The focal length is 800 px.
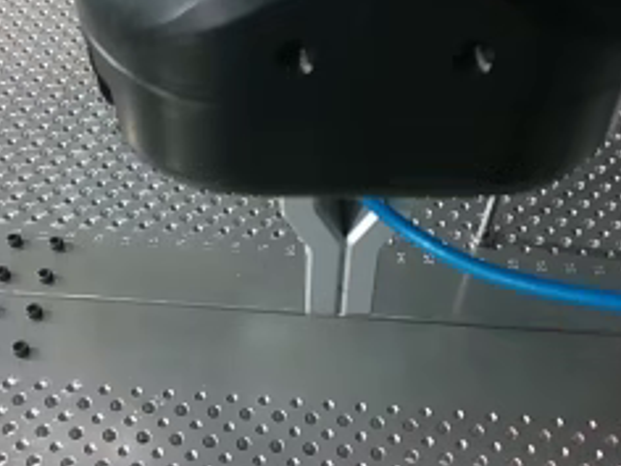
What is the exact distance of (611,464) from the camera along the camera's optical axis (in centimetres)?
47.7

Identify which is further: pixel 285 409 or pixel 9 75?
pixel 9 75

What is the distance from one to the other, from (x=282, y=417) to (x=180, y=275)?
0.430 ft

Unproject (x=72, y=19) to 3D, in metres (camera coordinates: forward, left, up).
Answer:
(0.754, 0.225, 0.201)

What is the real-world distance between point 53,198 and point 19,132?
0.08m

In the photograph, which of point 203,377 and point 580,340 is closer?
point 203,377

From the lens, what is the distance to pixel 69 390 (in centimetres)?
49.0

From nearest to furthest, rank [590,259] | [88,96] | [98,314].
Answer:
[98,314] → [590,259] → [88,96]

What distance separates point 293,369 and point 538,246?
0.21 meters

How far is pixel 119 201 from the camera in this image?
60.0 centimetres

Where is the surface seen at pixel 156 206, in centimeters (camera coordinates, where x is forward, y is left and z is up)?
(59.9, 11.6, 2.0)

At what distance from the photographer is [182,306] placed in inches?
21.14

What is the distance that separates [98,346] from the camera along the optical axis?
0.51 m

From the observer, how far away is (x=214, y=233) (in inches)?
22.98

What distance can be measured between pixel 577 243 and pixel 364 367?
0.20 m

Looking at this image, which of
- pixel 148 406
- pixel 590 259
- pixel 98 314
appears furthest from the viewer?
pixel 590 259

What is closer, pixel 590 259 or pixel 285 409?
pixel 285 409

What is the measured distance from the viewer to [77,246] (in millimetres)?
568

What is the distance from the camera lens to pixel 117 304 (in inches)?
21.07

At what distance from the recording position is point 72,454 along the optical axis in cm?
46.1

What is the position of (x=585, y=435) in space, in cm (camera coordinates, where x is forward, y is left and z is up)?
(48.8, -16.6, -12.3)

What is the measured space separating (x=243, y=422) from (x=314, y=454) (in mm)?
47

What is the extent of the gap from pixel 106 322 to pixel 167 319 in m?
0.04
